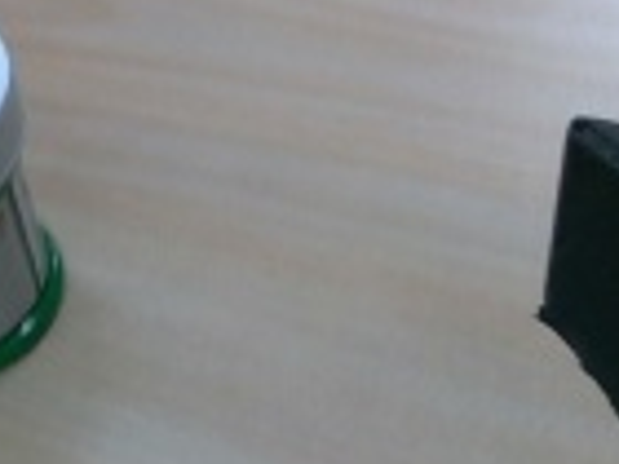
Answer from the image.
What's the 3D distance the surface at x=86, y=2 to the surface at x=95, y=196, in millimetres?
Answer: about 63 mm
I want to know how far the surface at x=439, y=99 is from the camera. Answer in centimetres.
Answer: about 21 cm
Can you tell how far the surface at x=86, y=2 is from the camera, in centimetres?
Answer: about 23 cm
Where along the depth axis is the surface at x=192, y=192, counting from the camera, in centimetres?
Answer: about 19 cm
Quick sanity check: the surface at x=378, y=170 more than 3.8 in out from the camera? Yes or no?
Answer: yes
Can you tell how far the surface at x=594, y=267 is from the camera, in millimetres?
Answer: about 98 mm
